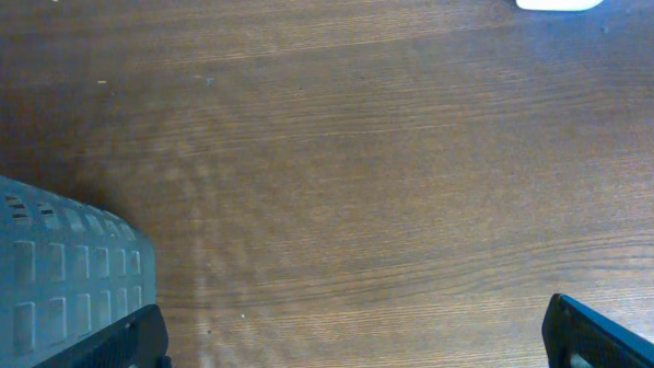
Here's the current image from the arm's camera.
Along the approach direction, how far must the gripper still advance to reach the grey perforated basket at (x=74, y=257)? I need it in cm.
~12.7 cm
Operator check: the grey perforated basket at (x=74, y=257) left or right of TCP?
left
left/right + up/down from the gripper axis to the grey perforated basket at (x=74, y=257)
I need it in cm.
left 18.6 cm, down 7.0 cm
